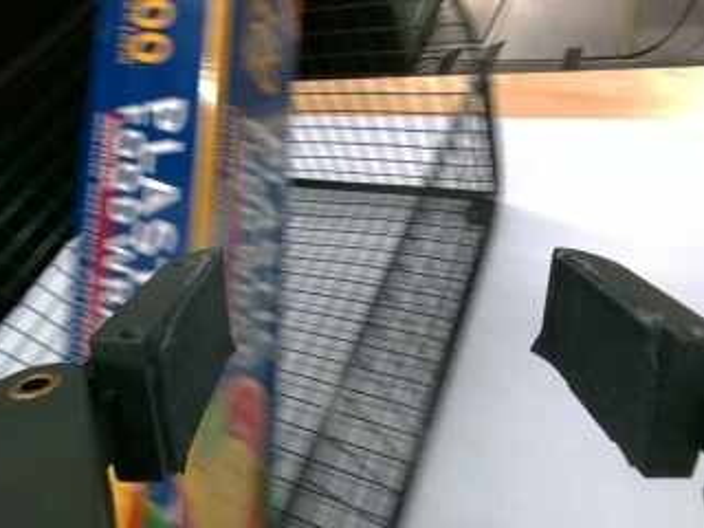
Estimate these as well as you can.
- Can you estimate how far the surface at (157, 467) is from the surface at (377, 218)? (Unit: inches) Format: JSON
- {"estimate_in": 10.1}
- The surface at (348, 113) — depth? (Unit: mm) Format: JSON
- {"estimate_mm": 394}
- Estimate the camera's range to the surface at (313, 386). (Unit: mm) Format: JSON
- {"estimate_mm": 258}
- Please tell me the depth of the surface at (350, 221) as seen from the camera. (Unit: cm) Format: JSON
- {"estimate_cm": 32.2}
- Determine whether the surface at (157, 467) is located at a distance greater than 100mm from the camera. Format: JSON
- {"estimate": false}
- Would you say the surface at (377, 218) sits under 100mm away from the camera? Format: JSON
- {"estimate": false}
